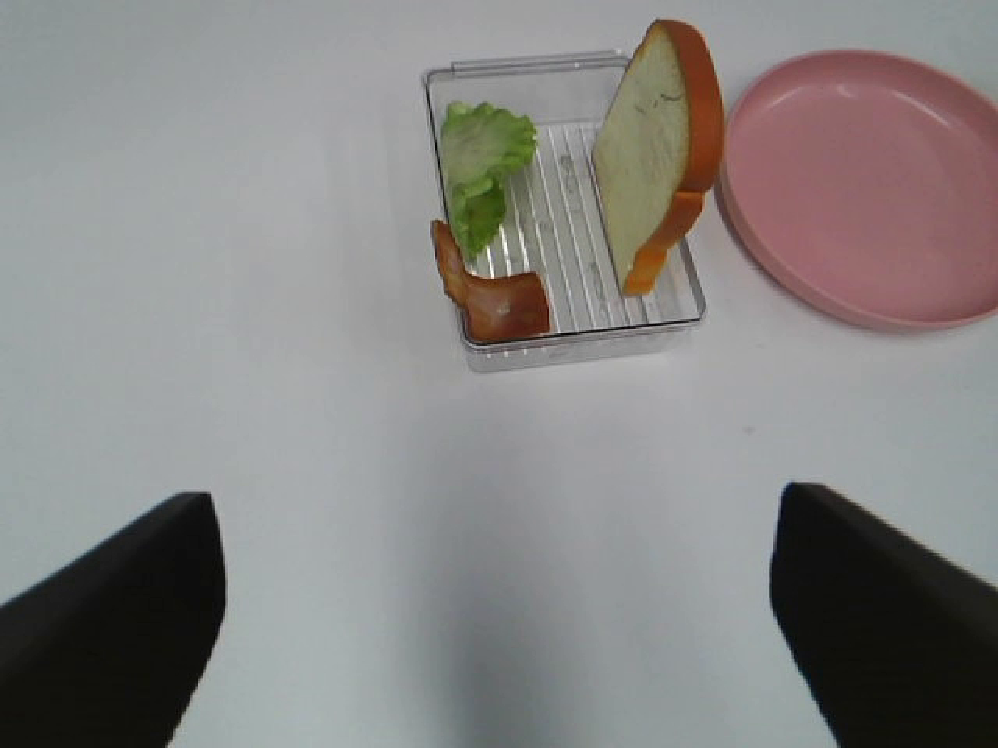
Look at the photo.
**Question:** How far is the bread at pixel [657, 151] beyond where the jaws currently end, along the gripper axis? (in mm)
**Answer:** 306 mm.

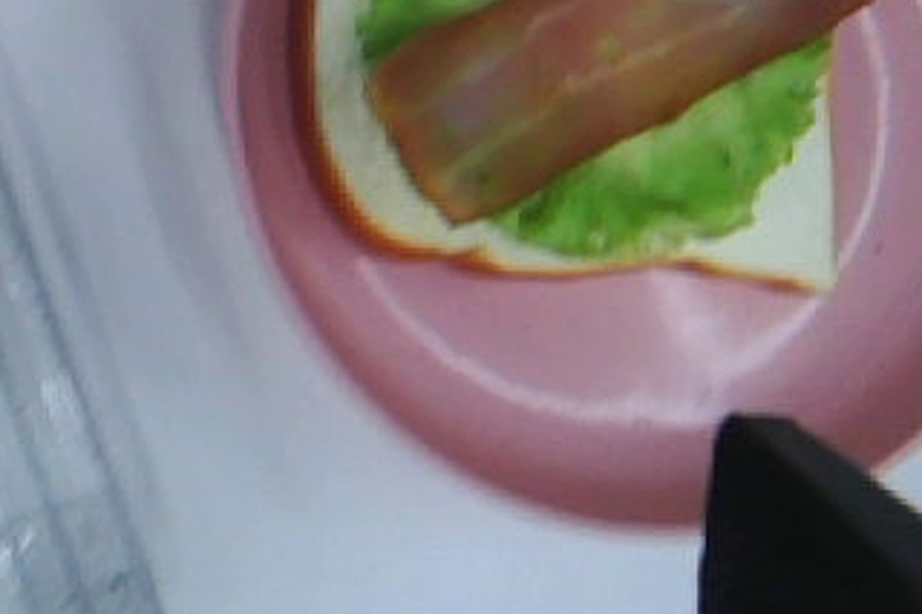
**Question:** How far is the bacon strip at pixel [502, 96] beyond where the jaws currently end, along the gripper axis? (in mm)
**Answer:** 205 mm.

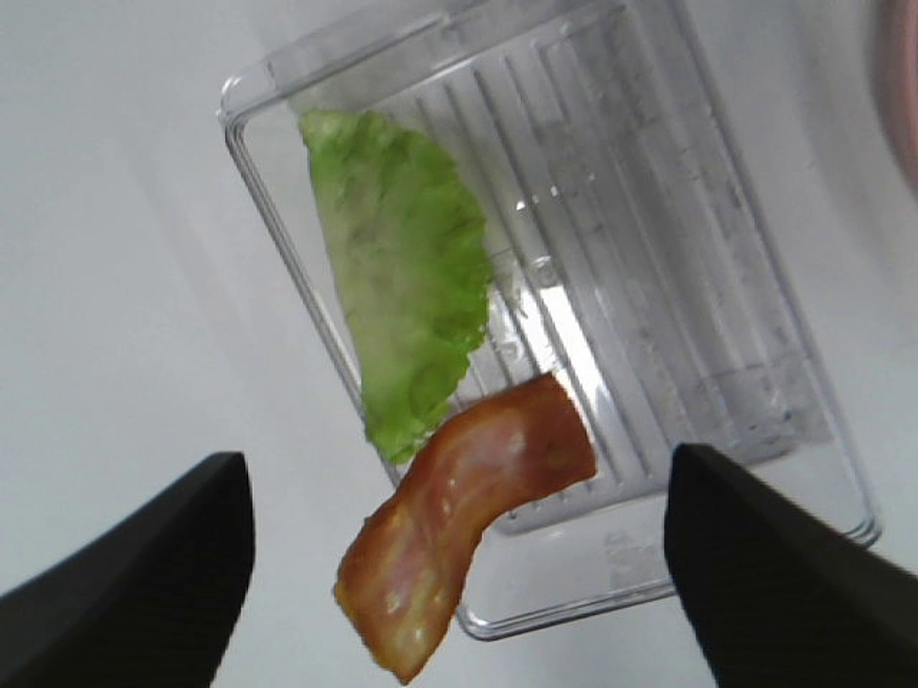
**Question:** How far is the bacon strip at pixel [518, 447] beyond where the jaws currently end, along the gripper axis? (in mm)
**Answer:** 128 mm.

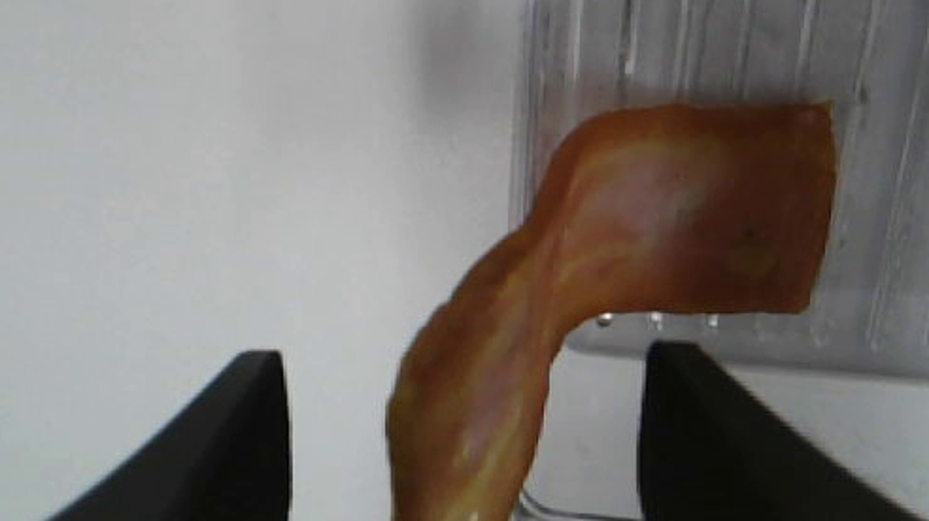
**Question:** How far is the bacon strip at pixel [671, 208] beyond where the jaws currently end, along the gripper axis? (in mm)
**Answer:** 64 mm.

